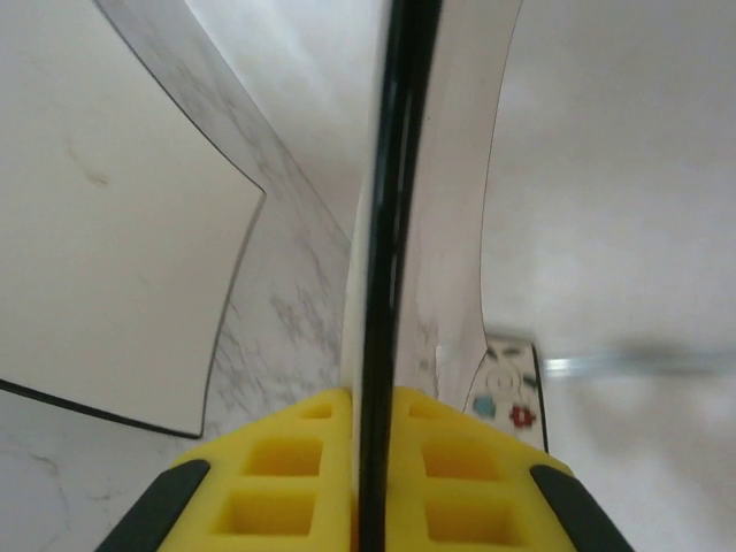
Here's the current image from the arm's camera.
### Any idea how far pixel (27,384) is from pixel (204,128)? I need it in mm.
236 mm.

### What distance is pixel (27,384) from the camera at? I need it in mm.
224 mm.

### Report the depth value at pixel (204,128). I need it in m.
0.375 m.

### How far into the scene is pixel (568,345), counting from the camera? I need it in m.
0.821 m.

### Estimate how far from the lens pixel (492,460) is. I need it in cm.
6.5 cm.

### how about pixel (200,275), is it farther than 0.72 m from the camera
No.

